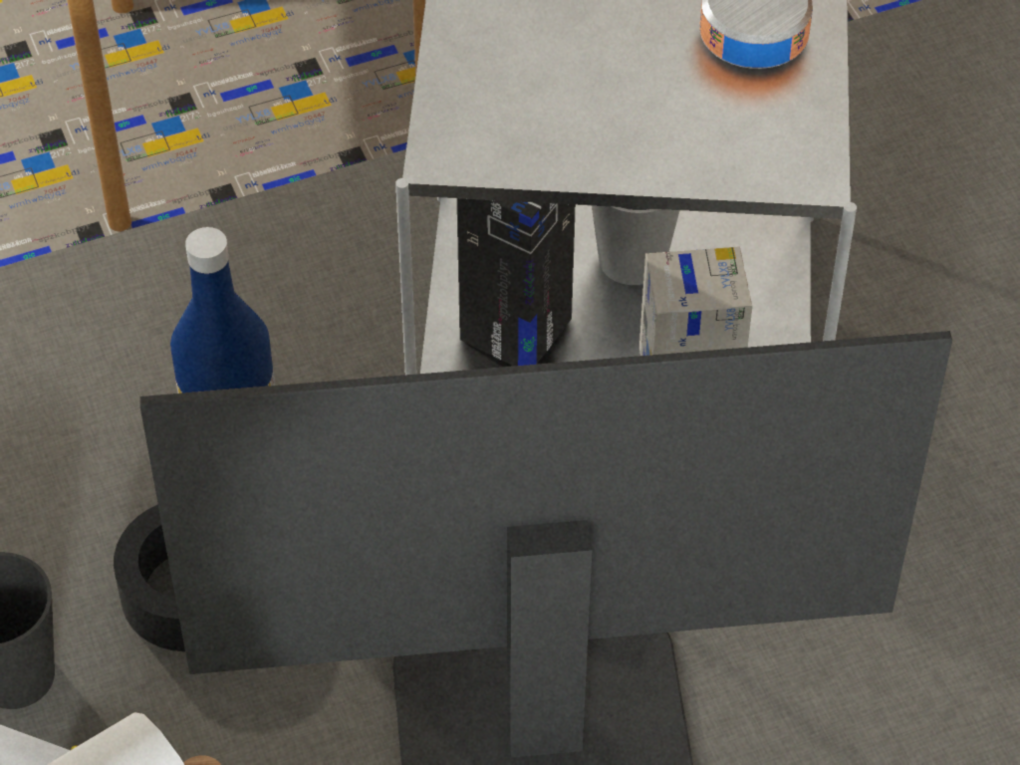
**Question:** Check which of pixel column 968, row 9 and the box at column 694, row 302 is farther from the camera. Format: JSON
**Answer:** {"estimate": "pixel column 968, row 9"}

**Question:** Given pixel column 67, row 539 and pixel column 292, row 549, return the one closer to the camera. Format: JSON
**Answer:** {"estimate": "pixel column 292, row 549"}

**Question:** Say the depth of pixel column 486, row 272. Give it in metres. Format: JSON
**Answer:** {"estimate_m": 2.07}

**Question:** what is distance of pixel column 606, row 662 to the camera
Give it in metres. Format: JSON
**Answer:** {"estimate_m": 1.97}

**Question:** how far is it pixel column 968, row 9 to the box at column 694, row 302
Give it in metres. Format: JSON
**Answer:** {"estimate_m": 0.58}

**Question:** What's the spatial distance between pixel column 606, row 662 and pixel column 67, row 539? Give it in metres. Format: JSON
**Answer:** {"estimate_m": 0.45}

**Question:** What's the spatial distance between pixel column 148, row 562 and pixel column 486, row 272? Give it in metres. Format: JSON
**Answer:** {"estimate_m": 0.36}

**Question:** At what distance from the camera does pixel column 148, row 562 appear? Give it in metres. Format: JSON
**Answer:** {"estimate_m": 2.02}

